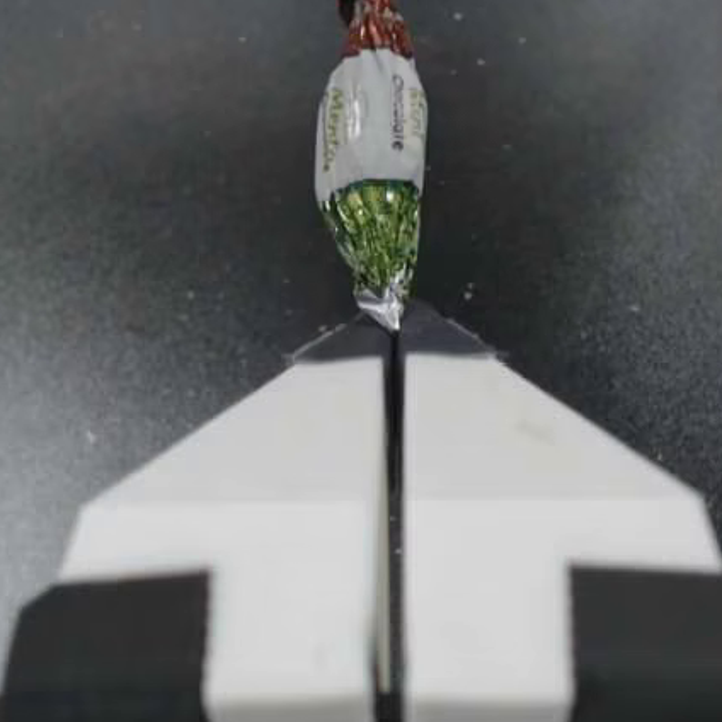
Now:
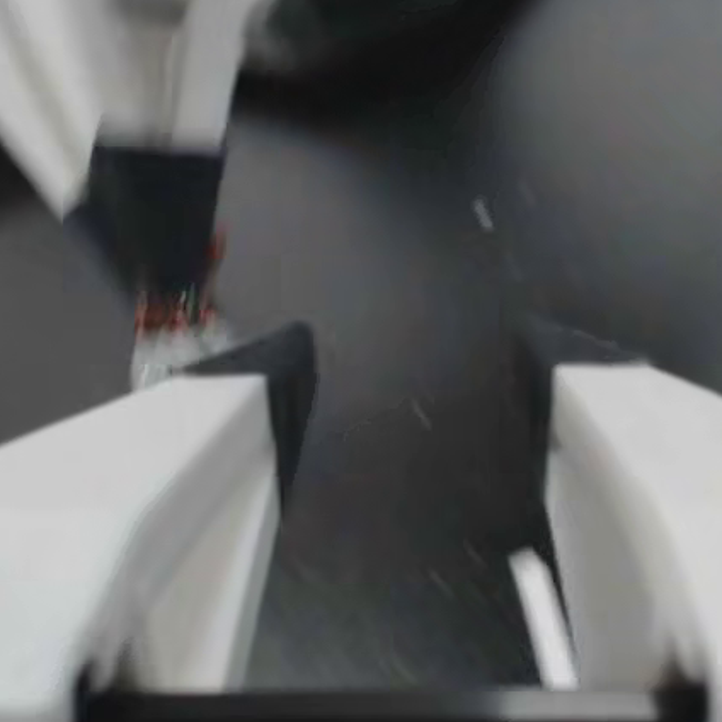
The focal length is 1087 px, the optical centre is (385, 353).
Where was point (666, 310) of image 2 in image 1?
[617, 107]
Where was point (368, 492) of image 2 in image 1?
[276, 236]
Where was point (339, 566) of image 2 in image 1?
[235, 307]
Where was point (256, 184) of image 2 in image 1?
out of view
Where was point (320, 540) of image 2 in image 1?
[218, 276]
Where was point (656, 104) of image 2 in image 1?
out of view
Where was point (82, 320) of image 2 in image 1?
out of view
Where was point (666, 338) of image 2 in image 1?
[611, 136]
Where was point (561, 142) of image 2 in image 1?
out of view
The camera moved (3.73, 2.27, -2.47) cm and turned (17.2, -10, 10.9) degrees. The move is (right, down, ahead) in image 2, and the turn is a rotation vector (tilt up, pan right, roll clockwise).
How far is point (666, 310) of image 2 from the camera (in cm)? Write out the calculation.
In image 1: (617, 107)
Lens distortion: small
Without the rotation = (617, 107) rotated by (-17.2, 10, -10.9) degrees = (794, 374)
Disparity in x = 794 - 666 = 128 px
Pixels from centre = 794 - 385 = 409 px
Depth = (focal length * move right - pixels from centre * move ahead) / disparity = (1087 * 3.73 - 409 * (-2.47)) / 128 = (4054.51 - (-1010.23)) / 128 = 5064.74 / 128 = 39.6 cm
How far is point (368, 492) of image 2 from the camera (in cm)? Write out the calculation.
In image 1: (276, 236)
Lens distortion: small
Without the rotation = (276, 236) rotated by (-17.2, 10, -10.9) degrees = (477, 569)
Disparity in x = 477 - 368 = 109 px
Pixels from centre = 477 - 385 = 92 px
Depth = (focal length * move right - pixels from centre * move ahead) / disparity = (1087 * 3.73 - 92 * (-2.47)) / 109 = (4054.51 - (-227.24)) / 109 = 4281.75 / 109 = 39.3 cm
